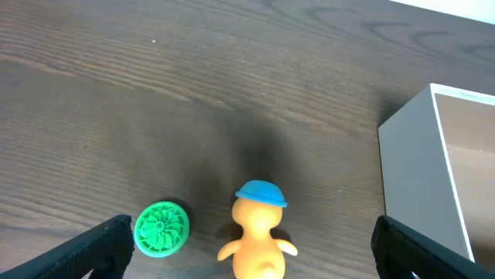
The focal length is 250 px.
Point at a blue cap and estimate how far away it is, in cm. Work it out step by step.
Pixel: (260, 191)
Edge pixels: (242, 186), (283, 196)
Apparent size = sqrt((283 - 242)^2 + (196 - 186)^2) = 42 px
Physical size: about 4.3 cm
Distance = focal length * physical size / apparent size = 250 * 4.3 / 42 = 25.6 cm
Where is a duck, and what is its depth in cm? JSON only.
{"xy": [258, 263], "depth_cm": 21.9}
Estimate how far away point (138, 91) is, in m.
0.339
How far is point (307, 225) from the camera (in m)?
0.288
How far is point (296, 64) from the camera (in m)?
0.397
